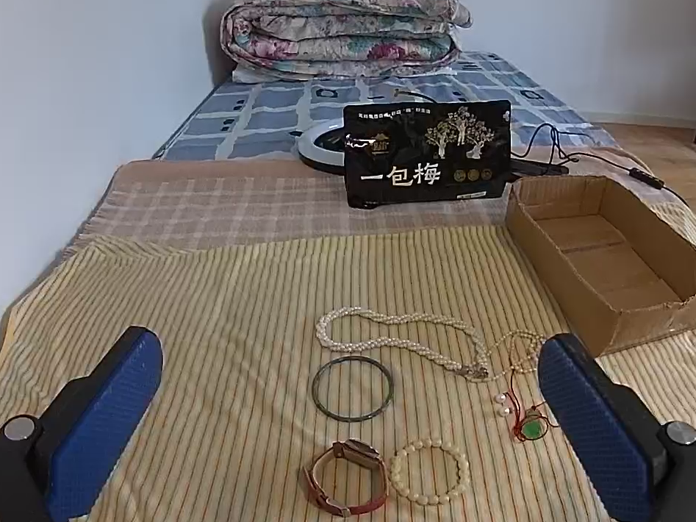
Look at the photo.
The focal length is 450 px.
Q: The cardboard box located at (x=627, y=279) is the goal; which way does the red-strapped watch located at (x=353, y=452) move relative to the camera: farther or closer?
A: Farther
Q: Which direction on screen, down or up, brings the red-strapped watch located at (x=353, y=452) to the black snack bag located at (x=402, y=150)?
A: Up
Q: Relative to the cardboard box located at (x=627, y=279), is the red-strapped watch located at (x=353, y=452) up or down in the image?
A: Down
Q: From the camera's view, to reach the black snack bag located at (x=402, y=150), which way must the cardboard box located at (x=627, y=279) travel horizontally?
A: Left
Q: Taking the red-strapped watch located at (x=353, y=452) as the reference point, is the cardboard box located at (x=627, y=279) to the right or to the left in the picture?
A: Right
